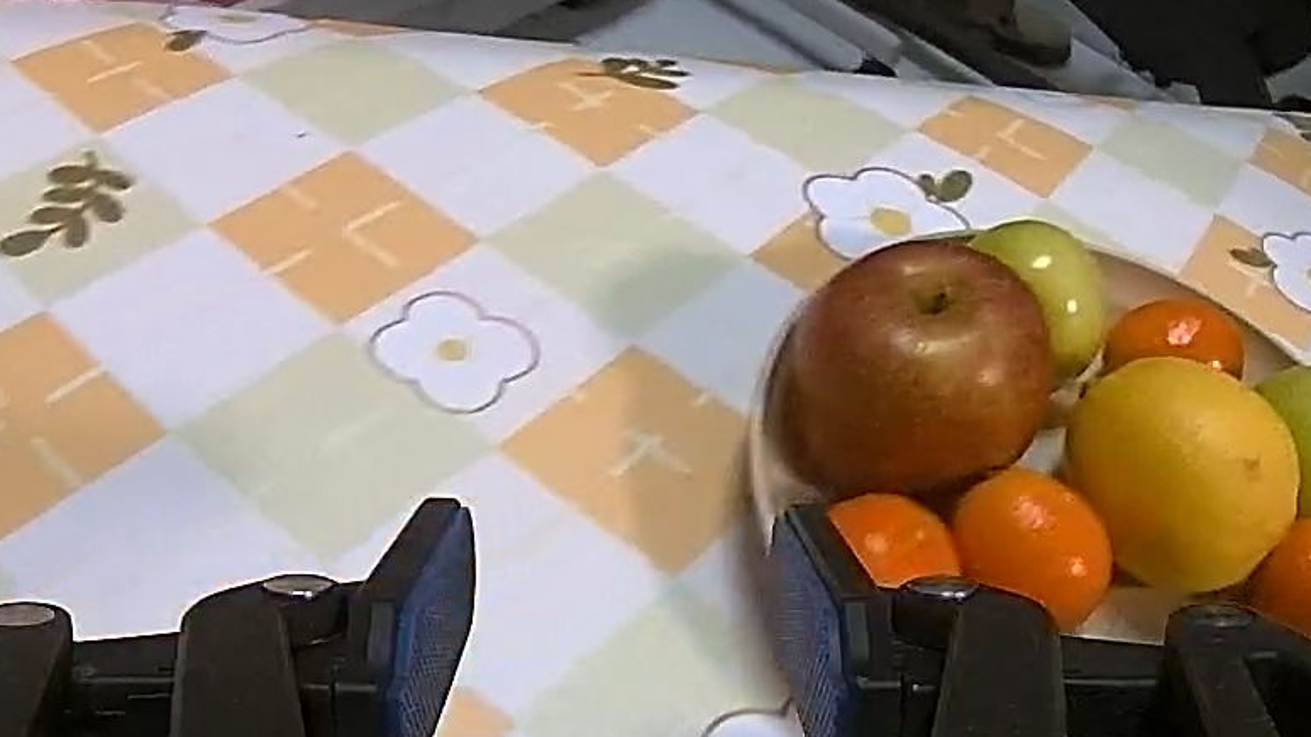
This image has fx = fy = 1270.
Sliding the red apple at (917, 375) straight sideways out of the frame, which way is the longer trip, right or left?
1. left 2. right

1. left

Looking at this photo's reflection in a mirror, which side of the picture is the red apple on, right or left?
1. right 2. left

2. left

